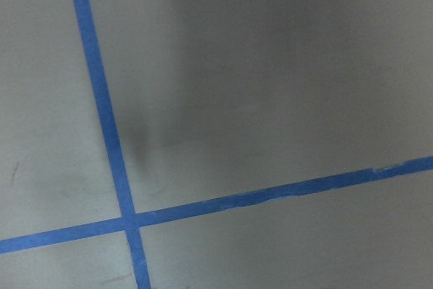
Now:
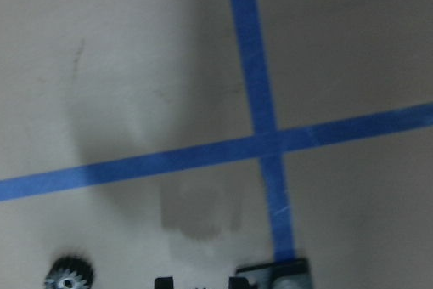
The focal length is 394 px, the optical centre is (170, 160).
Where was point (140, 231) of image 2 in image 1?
[51, 279]
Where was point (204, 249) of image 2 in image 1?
out of view
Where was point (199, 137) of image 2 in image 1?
[88, 218]
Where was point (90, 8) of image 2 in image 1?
[22, 145]
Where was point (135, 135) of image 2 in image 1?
[48, 218]
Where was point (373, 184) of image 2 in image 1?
[193, 246]
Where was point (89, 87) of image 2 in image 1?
[20, 190]
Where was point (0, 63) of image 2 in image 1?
out of view
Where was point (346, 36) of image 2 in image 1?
[169, 162]
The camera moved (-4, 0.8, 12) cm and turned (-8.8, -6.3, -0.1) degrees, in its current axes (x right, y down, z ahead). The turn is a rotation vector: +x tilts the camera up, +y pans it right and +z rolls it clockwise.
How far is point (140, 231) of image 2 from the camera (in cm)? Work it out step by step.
Match in image 1: (51, 279)
Lens distortion: small
With the camera's turn undone = (51, 279) rotated by (8.8, 6.3, 0.1) degrees = (100, 213)
Disparity in x = 100 - 140 = -40 px
Pixels from centre = 100 - 170 = -70 px
Depth = (focal length * move right - pixels from centre * move ahead) / disparity = (394 * (-4) - (-70) * 12) / (-40) = (-1576 - (-840)) / (-40) = -736 / (-40) = 18.4 cm
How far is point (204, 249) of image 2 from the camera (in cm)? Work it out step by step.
Match in image 1: out of view, so can't triangulate
Estimated depth: about 18.6 cm
